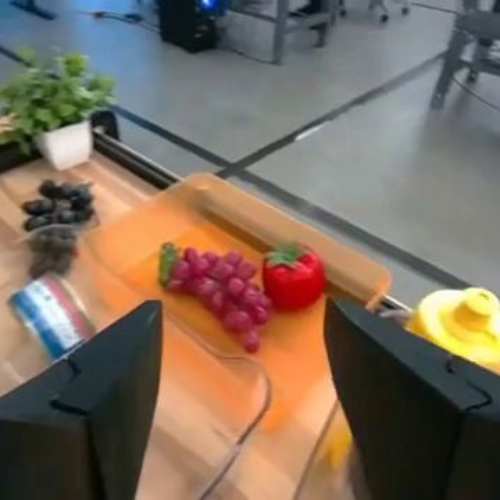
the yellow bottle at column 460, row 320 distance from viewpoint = 22 cm
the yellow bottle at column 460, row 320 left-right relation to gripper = right
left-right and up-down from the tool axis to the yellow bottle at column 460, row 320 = 11 cm to the right, 5 cm down
